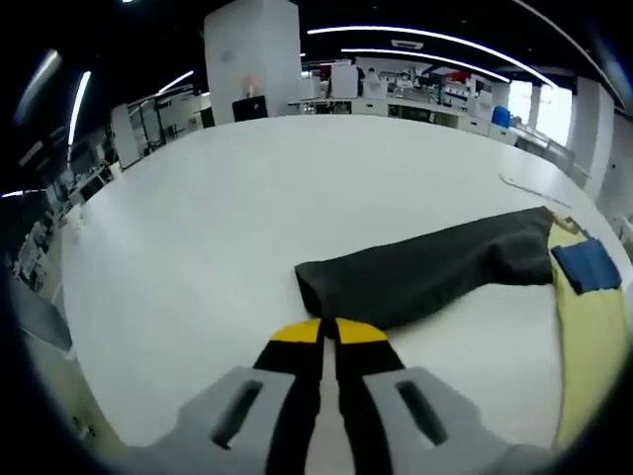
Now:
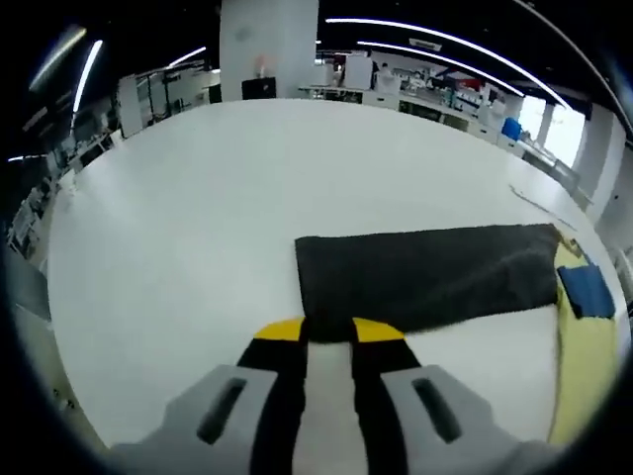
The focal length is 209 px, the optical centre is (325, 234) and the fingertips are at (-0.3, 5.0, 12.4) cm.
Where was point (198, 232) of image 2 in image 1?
[203, 256]
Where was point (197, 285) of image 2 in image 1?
[206, 304]
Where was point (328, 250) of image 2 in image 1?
[327, 272]
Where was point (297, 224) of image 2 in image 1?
[293, 241]
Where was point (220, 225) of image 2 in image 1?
[223, 249]
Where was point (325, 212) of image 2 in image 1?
[319, 227]
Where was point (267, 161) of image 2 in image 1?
[263, 184]
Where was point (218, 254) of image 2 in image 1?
[223, 276]
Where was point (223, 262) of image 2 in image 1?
[228, 283]
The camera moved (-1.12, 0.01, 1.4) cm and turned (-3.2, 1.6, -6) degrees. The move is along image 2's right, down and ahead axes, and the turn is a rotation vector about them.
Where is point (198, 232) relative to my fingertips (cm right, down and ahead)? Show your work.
Same point in image 1: (203, 256)
Lens distortion: too large to triangulate
Estimated depth ≈ 18.1 cm
Right of the camera ≈ -12.7 cm
Down from the camera ≈ -0.2 cm
From the fingertips = (right, down, depth) - fingertips = (-12.7, -0.2, 18.1) - (-0.3, 5.0, 12.4) = (-12.4, -5.2, 5.7) cm
Between the fingers? no
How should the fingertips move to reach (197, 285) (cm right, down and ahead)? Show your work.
Same point in image 1: (206, 304)
Lens distortion: too large to triangulate
Estimated depth ≈ 13.7 cm
Right of the camera ≈ -10.0 cm
Down from the camera ≈ 4.0 cm
From the fingertips = (right, down, depth) - fingertips = (-10.0, 4.0, 13.7) - (-0.3, 5.0, 12.4) = (-9.7, -1.0, 1.3) cm
Between the fingers? no
